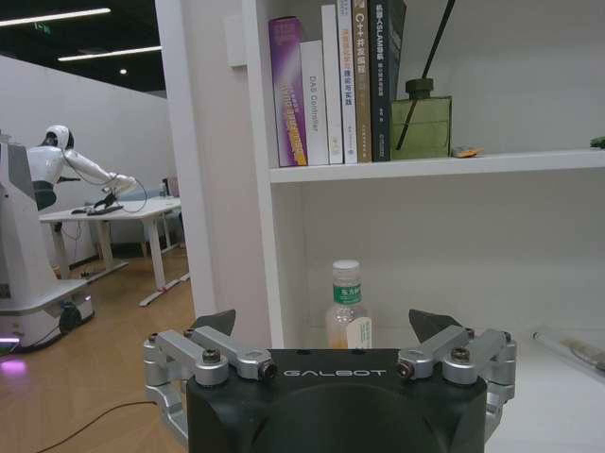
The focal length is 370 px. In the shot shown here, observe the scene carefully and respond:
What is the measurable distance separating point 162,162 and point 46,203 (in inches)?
119.08

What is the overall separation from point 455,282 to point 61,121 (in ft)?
14.580

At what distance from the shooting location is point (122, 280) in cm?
358.5

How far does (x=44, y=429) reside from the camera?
1.634 metres

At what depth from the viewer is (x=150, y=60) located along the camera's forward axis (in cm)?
599.8

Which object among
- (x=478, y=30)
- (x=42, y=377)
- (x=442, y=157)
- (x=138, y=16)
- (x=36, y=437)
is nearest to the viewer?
(x=442, y=157)

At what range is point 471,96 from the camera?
65.7cm

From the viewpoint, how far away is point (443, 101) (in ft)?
1.795

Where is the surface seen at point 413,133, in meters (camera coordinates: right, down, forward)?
(0.169, -0.149, 0.568)

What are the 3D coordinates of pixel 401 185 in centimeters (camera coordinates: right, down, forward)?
(18.6, -8.7, 70.7)

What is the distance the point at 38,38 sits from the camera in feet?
18.270

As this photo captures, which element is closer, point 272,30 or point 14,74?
point 272,30

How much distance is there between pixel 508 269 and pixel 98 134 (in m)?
4.755

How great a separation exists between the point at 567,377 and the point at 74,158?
9.824 ft

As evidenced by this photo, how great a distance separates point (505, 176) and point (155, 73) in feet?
21.162

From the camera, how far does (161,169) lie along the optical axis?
534.4 centimetres

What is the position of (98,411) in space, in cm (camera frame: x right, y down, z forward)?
(-96.4, 85.6, 173.5)

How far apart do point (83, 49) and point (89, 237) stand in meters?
3.414

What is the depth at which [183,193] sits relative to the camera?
0.784 metres

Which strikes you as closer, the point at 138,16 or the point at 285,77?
the point at 285,77

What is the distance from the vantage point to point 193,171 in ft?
2.526

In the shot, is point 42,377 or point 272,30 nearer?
point 272,30

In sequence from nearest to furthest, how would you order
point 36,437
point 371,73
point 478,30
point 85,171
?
1. point 371,73
2. point 478,30
3. point 36,437
4. point 85,171
